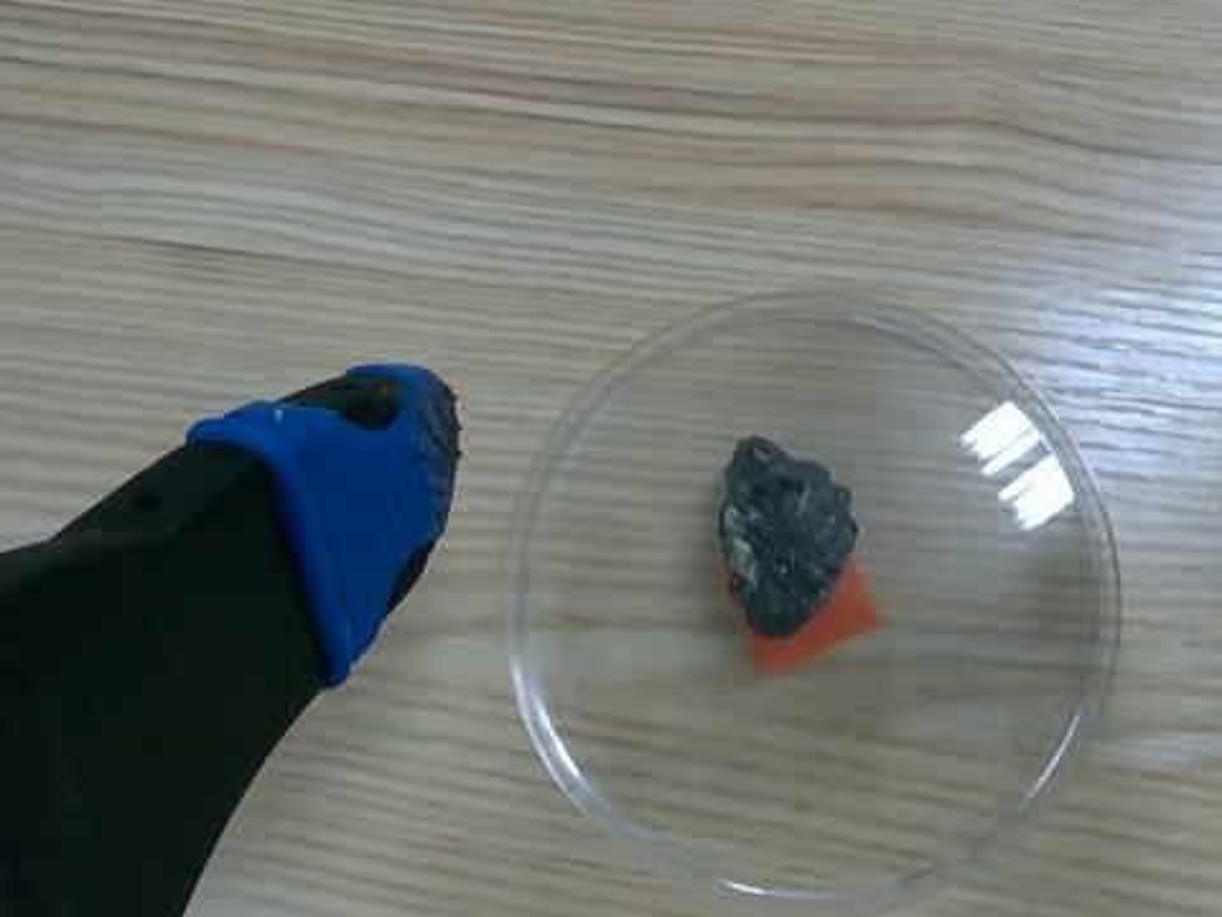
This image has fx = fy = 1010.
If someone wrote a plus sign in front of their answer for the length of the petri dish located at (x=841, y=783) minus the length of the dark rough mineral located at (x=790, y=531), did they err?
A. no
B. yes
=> A
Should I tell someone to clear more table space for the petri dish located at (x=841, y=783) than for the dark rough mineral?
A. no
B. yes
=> B
